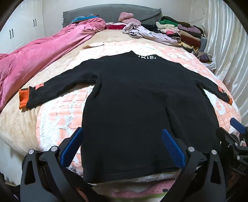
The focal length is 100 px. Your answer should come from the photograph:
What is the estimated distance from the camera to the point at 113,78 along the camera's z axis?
278mm

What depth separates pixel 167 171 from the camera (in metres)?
0.138

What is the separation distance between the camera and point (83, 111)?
194 millimetres

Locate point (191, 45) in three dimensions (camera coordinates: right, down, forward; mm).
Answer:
(1359, -1120, 1263)

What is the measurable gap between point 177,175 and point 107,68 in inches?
14.36

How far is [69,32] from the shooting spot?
561mm

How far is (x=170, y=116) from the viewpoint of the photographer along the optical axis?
20.1 centimetres

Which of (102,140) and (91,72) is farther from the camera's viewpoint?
(91,72)

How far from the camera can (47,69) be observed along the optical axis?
366 millimetres

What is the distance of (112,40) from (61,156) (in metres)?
0.874

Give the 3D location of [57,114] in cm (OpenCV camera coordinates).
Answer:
(-16.8, 3.1, 20.0)

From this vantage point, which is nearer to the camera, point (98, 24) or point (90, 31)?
point (90, 31)

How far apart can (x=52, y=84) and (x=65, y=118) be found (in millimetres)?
167

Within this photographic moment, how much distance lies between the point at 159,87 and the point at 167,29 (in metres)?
1.757

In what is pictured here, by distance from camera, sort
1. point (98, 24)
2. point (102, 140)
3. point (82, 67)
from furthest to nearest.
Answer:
point (98, 24)
point (82, 67)
point (102, 140)

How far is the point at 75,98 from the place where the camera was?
0.233 meters

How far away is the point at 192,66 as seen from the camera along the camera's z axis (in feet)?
1.467
